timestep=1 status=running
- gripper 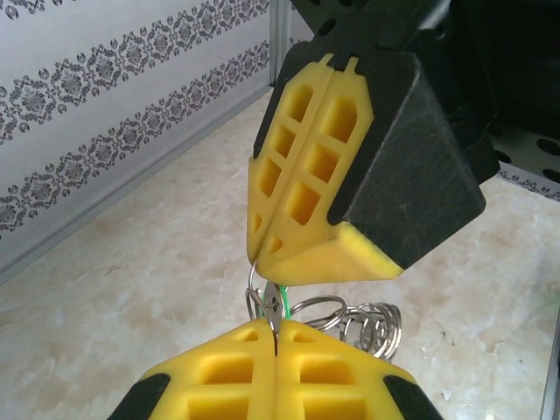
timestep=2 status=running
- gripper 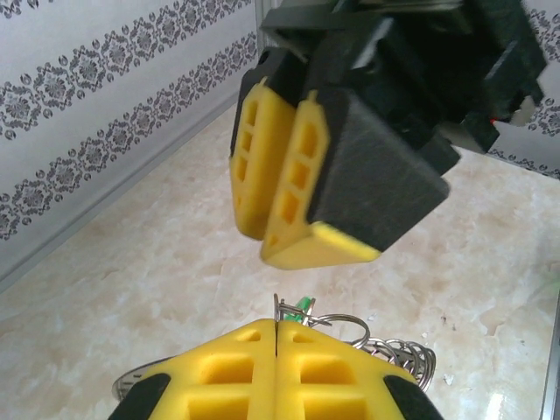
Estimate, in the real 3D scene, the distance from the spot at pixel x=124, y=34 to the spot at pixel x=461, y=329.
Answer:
roughly 0.692 meters
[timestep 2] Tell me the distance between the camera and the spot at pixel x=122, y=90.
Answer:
It's about 0.611 meters away.
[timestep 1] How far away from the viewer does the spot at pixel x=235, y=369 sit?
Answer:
0.074 meters or so.
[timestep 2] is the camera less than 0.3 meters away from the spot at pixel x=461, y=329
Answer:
No.
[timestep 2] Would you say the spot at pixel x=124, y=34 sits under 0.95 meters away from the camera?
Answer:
Yes.
